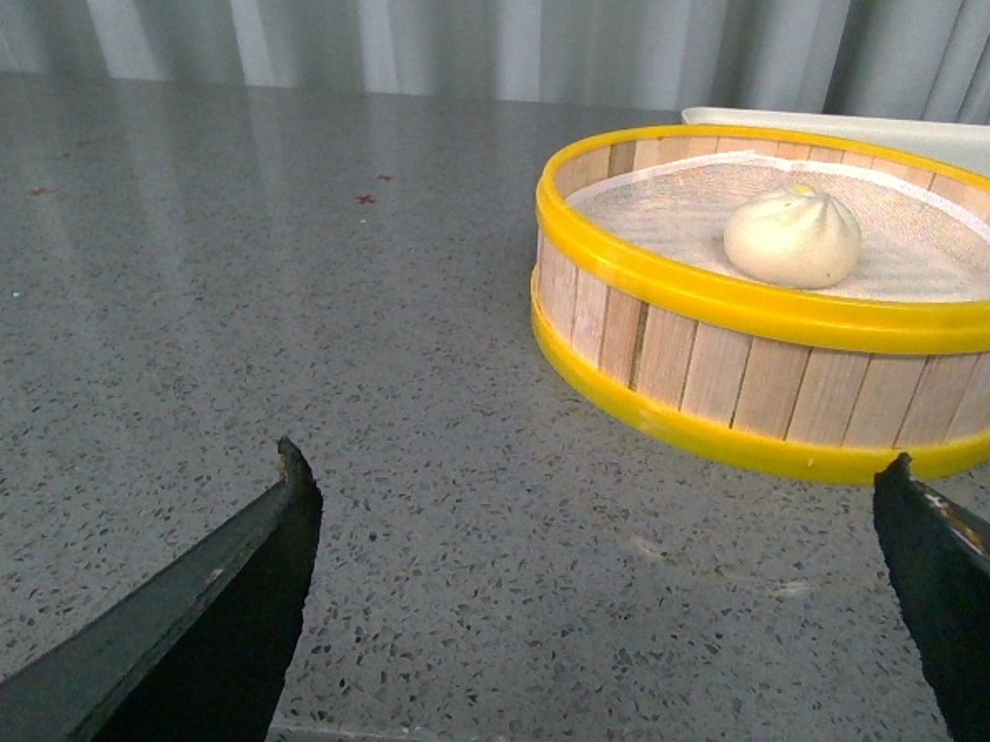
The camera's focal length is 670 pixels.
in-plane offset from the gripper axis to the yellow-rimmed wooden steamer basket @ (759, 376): right: 6.1 cm / down: 4.3 cm
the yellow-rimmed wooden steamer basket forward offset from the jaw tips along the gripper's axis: 9.7 cm
